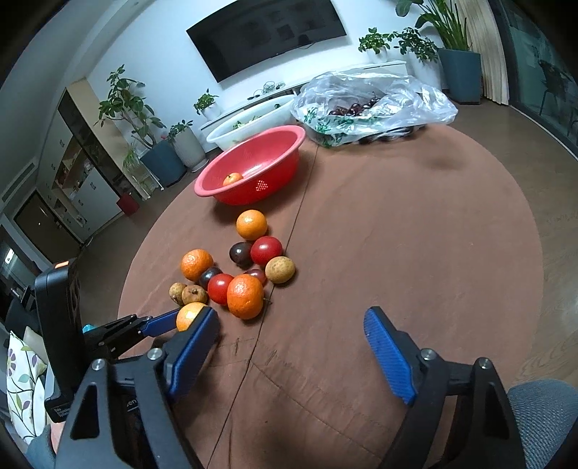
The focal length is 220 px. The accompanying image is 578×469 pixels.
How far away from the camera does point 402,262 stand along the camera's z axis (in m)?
0.172

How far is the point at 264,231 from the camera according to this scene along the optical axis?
25.3cm

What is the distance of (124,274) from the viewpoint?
152.5 centimetres

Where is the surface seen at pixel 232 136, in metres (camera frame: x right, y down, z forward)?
(-0.114, -0.226, 0.386)

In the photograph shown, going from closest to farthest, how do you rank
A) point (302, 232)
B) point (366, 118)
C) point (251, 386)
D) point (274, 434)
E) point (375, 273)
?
point (274, 434), point (251, 386), point (375, 273), point (302, 232), point (366, 118)

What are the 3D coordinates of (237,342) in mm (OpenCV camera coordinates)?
(-48, 84, 184)

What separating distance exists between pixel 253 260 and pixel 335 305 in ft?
0.315

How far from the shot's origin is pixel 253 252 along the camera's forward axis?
0.722 feet

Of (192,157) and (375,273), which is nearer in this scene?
(375,273)

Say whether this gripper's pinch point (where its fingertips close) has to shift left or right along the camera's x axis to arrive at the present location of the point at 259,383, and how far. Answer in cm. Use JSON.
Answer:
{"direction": "left", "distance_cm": 2.5}

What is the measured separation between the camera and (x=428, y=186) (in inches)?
8.32

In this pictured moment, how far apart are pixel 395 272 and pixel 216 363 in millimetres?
177

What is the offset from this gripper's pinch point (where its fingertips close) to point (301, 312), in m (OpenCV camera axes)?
(0.009, 0.016, 0.052)

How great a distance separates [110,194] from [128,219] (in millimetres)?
724

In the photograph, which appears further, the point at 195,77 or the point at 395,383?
the point at 195,77

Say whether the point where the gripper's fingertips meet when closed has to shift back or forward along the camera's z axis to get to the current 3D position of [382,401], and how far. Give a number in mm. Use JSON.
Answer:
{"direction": "back", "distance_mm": 18}

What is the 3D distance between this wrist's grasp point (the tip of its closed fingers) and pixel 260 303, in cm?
6.1

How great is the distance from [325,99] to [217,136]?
0.285 meters

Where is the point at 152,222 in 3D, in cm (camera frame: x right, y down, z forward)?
(-139.0, -28.6, 191.3)

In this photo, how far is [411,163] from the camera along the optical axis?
0.815ft

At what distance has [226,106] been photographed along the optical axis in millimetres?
1918

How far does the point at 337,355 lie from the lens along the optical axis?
146 mm

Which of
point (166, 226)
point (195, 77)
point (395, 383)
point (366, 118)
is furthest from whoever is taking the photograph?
point (195, 77)

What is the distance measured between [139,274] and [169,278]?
4.68 inches

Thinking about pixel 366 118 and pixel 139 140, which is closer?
pixel 366 118

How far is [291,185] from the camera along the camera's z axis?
31.8 centimetres

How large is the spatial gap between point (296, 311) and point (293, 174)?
0.213 metres
